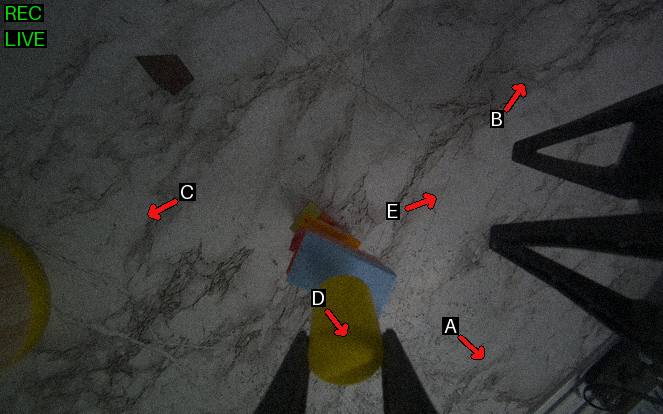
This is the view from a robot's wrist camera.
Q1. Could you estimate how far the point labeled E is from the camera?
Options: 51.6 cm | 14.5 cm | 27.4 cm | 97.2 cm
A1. 27.4 cm

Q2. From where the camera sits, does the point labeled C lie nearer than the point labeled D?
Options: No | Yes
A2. No

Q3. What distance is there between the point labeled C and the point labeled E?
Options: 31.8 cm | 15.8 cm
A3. 31.8 cm

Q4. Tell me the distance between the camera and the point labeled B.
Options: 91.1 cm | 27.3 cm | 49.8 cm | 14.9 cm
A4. 27.3 cm

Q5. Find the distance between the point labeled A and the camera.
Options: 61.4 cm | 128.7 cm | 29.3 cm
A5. 29.3 cm

